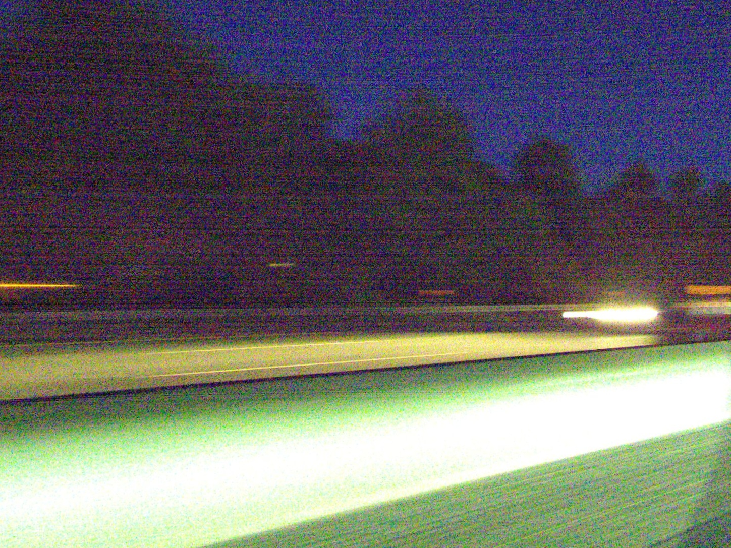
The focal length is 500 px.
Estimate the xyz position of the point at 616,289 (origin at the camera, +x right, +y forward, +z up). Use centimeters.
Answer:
(1890, 3601, -112)

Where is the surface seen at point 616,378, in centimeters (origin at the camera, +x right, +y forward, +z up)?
(245, 467, -98)

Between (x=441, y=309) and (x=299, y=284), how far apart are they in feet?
22.9

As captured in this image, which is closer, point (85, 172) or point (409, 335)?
point (409, 335)

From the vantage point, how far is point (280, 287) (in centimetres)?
2259

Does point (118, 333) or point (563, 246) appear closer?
point (118, 333)

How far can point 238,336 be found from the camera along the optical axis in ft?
52.9

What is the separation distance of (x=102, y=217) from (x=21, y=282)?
4.05 m

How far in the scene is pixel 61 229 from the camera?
22.5 metres

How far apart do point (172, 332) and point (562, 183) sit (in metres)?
32.7

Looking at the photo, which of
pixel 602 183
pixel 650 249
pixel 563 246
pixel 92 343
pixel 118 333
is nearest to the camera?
pixel 92 343

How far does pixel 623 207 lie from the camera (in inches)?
2131

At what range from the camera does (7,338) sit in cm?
1599

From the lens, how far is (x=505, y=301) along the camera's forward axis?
103 ft

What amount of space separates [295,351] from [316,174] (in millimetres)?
18494

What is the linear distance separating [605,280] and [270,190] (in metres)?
25.7

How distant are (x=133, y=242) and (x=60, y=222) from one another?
328 centimetres

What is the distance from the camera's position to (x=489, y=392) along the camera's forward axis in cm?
397

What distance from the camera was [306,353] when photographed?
36.5 feet

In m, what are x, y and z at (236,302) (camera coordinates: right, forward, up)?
(-5.59, 22.27, -1.22)

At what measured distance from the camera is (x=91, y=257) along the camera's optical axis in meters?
21.2

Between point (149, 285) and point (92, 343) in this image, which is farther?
point (149, 285)

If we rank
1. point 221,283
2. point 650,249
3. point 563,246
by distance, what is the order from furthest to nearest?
1. point 650,249
2. point 563,246
3. point 221,283
